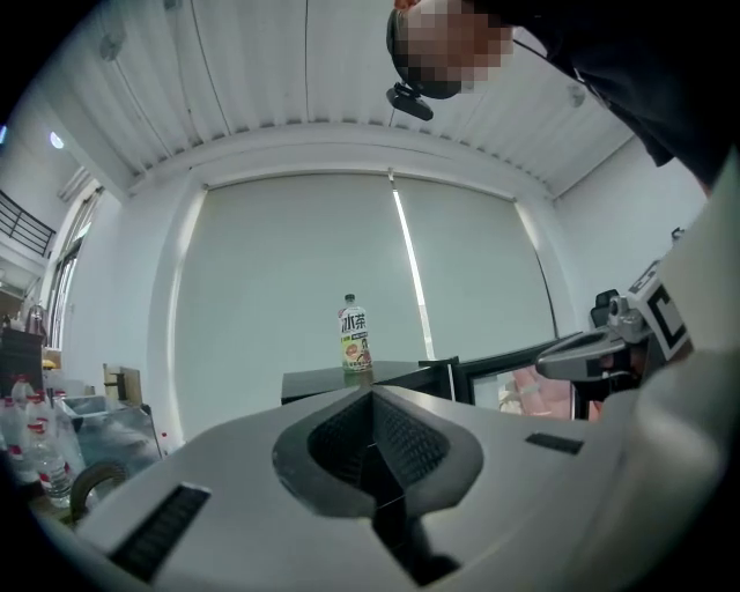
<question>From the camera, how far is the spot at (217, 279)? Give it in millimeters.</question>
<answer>Around 1071mm.</answer>
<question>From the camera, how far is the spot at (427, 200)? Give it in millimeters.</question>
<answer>Around 1676mm.</answer>
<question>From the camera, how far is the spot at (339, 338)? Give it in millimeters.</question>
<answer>Around 1147mm.</answer>
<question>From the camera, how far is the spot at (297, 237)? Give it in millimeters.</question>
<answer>Around 1292mm.</answer>
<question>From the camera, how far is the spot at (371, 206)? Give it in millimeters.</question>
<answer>Around 1523mm.</answer>
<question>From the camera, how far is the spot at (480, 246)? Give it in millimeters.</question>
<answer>Around 1642mm.</answer>
